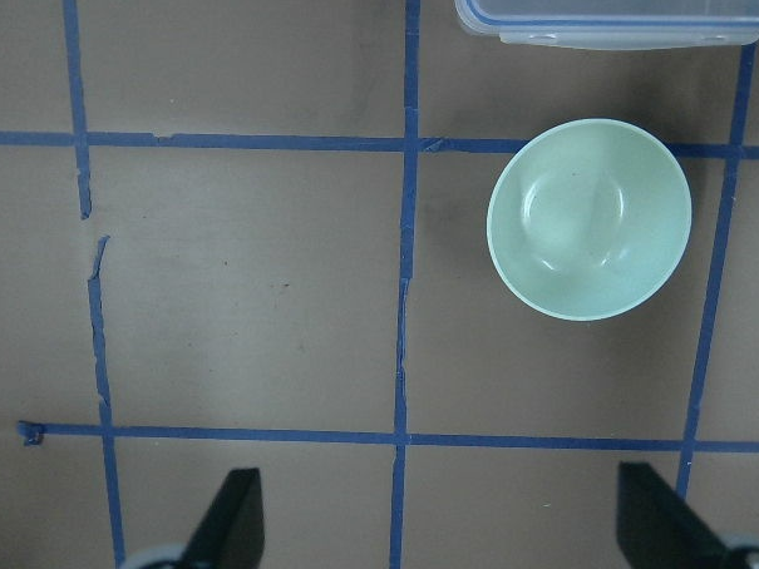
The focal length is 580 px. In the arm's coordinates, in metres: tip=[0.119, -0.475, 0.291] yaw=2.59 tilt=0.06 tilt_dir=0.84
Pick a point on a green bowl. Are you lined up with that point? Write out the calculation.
Green bowl: at (589, 212)
Going straight down, the gripper lands at: (415, 282)
Offset right in the picture ~ 0.130 m
Offset up in the picture ~ 0.053 m
Picture right, in the arm's axes = (cos(yaw), sin(yaw)) = (cos(2.59), sin(2.59)) = (-0.852, 0.524)
Picture up, in the arm's axes = (-sin(yaw), cos(yaw)) = (-0.524, -0.852)
Move = offset right * picture right + offset up * picture up = 0.130 * (-0.852, 0.524) + 0.053 * (-0.524, -0.852) = (-0.139, 0.023) m
New position = tip + move = (0.119, -0.475) + (-0.139, 0.023) = (-0.020, -0.452) m
Length of the move = sqrt((-0.139)**2 + 0.023**2) = 0.141 m
Lined up (within 0.02 m)? 0.141 >= 0.02, so no
